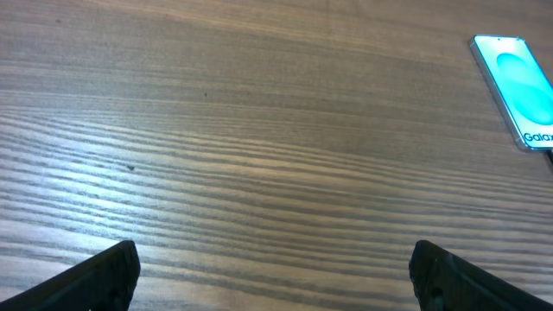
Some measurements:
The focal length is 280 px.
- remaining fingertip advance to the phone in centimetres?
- 23.4cm
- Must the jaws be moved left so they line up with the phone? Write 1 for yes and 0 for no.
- 0
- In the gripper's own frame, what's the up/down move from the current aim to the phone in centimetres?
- 1.7cm up
